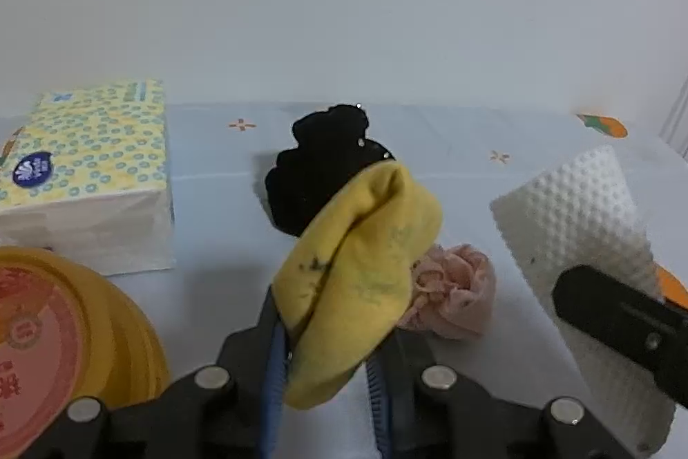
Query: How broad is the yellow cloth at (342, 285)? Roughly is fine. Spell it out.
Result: Three centimetres.
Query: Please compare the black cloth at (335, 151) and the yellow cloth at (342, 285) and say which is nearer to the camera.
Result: The yellow cloth.
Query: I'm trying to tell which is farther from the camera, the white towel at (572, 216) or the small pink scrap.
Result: The small pink scrap.
